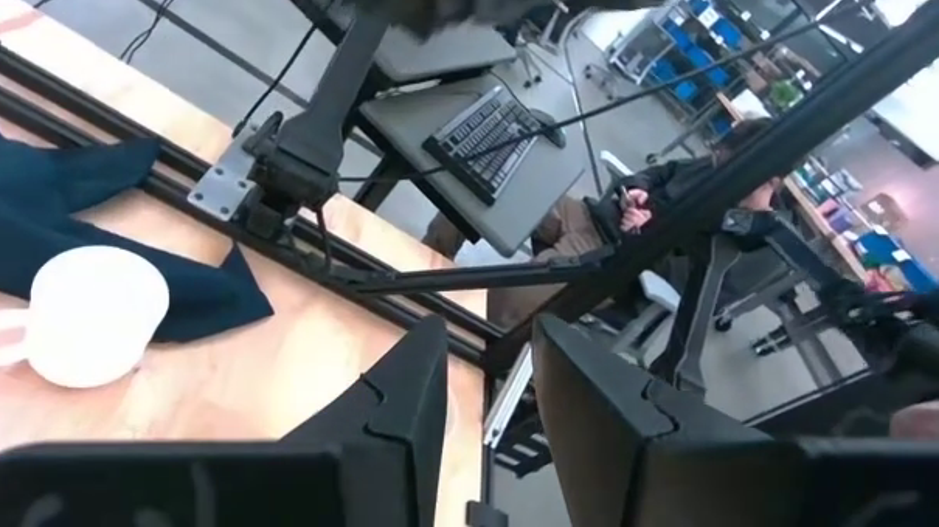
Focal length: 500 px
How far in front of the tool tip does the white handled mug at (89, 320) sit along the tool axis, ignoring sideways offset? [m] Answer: 0.25 m
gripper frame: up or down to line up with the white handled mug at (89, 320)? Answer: down
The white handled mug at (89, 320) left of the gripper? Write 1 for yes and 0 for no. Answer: 1
